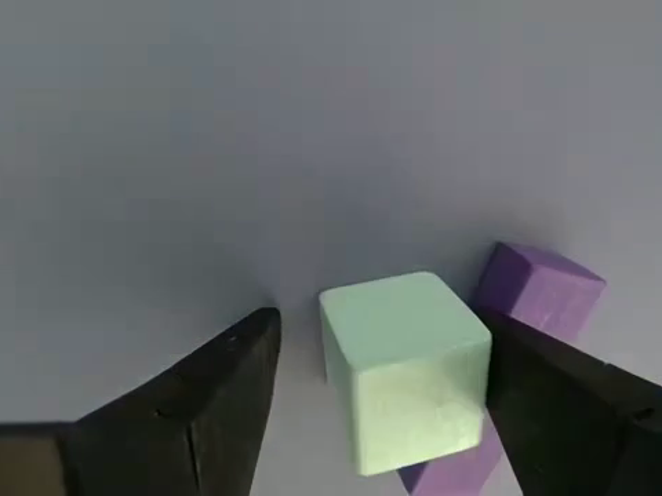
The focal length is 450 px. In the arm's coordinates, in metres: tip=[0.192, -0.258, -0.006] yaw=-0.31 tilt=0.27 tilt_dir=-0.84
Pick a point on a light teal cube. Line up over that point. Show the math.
Light teal cube: at (407, 365)
Where the gripper would land: (369, 330)
Offset right in the image ~ 0.000 m
Offset up in the image ~ 0.009 m (as if seen from straight overhead; perspective puts the point's pixel below the landing spot)
Image right, in the arm's axes = (cos(yaw), sin(yaw)) = (cos(-0.31), sin(-0.31)) = (0.952, -0.305)
Image up, in the arm's axes = (-sin(yaw), cos(yaw)) = (0.305, 0.952)
Move = offset right * image right + offset up * image up = 0.000 * (0.952, -0.305) + 0.009 * (0.305, 0.952) = (0.003, 0.009) m
New position = tip + move = (0.192, -0.258) + (0.003, 0.009) = (0.195, -0.249) m
Distance to move = sqrt(0.003**2 + 0.009**2) = 0.009 m
Lined up already (within 0.02 m)? 0.009 < 0.02, so yes
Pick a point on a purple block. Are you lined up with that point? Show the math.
Purple block: at (539, 288)
Where the gripper would land: (369, 330)
Offset right in the image ~ 0.042 m
Offset up in the image ~ 0.009 m
Image right, in the arm's axes = (cos(yaw), sin(yaw)) = (cos(-0.31), sin(-0.31)) = (0.952, -0.305)
Image up, in the arm's axes = (-sin(yaw), cos(yaw)) = (0.305, 0.952)
Move = offset right * image right + offset up * image up = 0.042 * (0.952, -0.305) + 0.009 * (0.305, 0.952) = (0.043, -0.004) m
New position = tip + move = (0.192, -0.258) + (0.043, -0.004) = (0.235, -0.262) m
Distance to move = sqrt(0.043**2 + (-0.004)**2) = 0.043 m
Lined up (within 0.02 m)? 0.043 >= 0.02, so no
